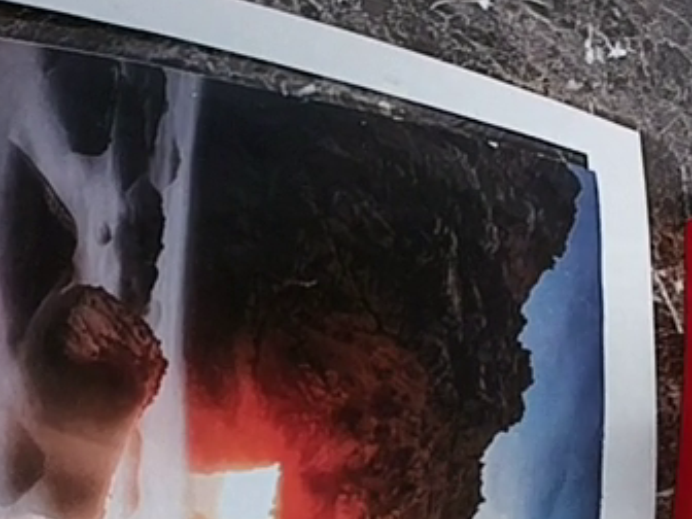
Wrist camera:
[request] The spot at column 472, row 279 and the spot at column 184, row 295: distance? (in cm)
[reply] Approximately 12.4 centimeters.
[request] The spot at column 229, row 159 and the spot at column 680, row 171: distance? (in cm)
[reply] Approximately 28.9 centimeters.
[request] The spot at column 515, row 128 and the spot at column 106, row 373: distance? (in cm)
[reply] Approximately 21.8 centimeters.
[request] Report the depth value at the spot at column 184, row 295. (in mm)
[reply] About 231 millimeters from the camera.
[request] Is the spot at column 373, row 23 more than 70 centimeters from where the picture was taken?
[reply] nope
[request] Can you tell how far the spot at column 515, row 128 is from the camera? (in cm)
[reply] Roughly 32.8 centimeters from the viewpoint.
